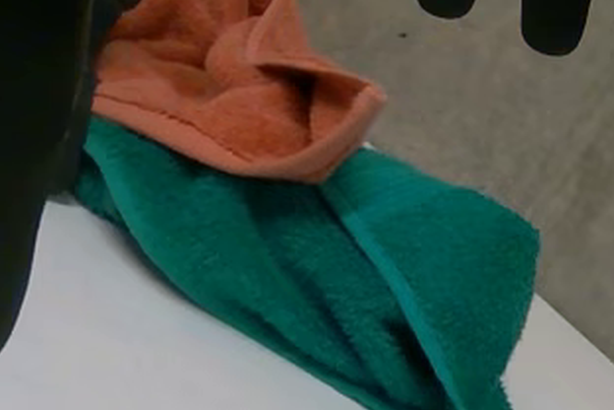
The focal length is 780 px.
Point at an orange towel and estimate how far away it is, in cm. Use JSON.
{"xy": [209, 66], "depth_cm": 41.3}
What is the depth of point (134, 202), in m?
0.298
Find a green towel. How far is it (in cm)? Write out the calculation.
Pixel: (384, 276)
Opposite edges: (270, 347), (392, 159)
Span in pixels = √((392 - 270)² + (347 - 159)²) = 224 px
Real span ≈ 9.8 cm
Distance = focal length · real span / span in pixels = 780 · 9.8 / 224 = 34.1 cm
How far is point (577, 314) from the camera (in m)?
0.651
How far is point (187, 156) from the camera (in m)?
0.311
